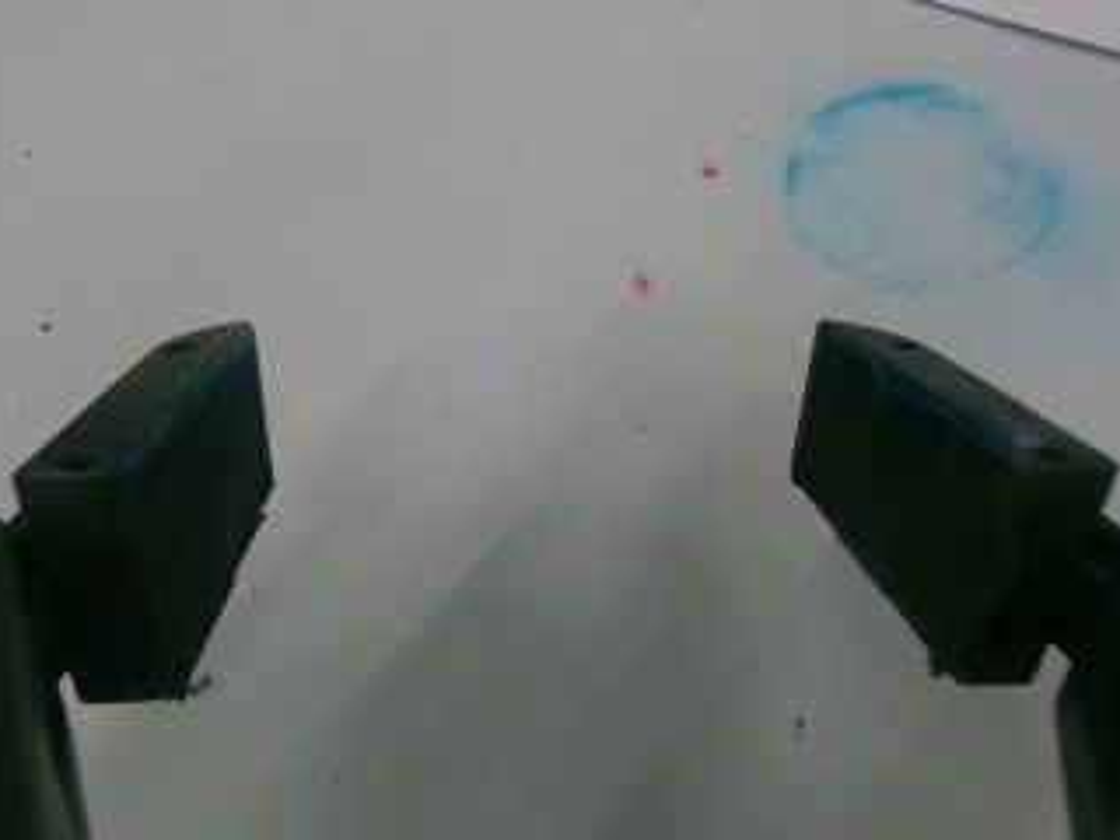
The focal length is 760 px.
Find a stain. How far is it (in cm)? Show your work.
Pixel: (922, 264)
Opposite edges: (802, 134), (1036, 251)
Span in the image = sqrt((1036 - 802)**2 + (251 - 134)**2) = 262 px
Physical span ~ 4.7 cm
Distance = focal length * physical span / span in the image = 760 * 4.7 / 262 = 13.6 cm
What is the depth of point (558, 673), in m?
0.115
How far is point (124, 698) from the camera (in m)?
0.078
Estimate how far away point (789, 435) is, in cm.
12.4
